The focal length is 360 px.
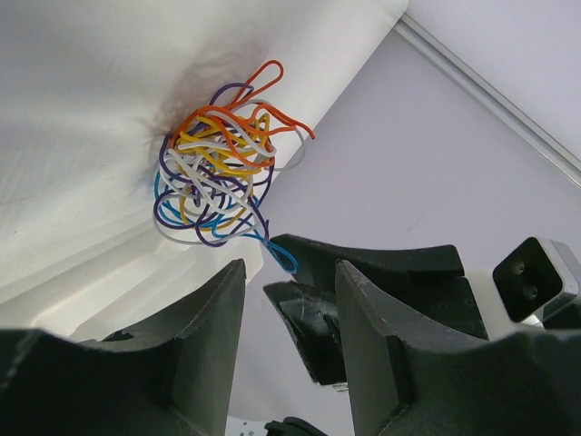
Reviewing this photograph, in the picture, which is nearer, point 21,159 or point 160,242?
point 21,159

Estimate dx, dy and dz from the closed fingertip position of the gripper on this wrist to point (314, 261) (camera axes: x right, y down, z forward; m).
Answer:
(0.015, 0.005, 0.061)

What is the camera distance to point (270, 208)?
805mm

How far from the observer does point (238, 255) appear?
1.188ft

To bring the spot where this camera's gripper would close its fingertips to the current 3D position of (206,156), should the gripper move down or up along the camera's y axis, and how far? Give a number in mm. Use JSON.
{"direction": "up", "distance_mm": 47}

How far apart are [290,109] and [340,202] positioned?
44.5 cm

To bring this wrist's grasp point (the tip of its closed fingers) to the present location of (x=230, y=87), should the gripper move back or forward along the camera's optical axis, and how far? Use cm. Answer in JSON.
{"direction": "forward", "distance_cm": 2.9}

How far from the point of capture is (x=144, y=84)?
11.7cm

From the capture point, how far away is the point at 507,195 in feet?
2.33

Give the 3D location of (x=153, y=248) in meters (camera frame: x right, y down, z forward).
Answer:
(-0.099, 0.018, 0.254)

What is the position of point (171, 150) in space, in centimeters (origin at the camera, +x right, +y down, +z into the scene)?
(-5.4, -3.2, 15.7)

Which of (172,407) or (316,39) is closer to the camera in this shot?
(172,407)

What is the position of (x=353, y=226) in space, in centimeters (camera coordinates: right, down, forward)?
(13.4, 0.6, 78.8)

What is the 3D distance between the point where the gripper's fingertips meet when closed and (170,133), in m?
0.08

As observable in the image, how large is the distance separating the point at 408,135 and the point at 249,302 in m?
0.53

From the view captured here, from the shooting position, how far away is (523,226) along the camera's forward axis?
72.1 centimetres

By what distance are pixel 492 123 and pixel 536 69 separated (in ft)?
0.77

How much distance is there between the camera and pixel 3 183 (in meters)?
0.09

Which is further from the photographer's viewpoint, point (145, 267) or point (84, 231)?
point (145, 267)

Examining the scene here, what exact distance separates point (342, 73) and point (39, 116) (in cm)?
44.2

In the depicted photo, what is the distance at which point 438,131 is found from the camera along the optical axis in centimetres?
69.8

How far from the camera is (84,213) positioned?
0.478 ft

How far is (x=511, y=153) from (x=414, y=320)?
73.7 centimetres

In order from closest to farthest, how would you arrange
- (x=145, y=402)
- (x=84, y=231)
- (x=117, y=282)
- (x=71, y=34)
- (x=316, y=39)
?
(x=145, y=402), (x=71, y=34), (x=84, y=231), (x=117, y=282), (x=316, y=39)

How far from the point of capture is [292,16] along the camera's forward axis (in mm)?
185

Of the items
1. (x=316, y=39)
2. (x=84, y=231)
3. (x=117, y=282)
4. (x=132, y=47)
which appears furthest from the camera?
(x=316, y=39)

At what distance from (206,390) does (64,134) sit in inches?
3.20
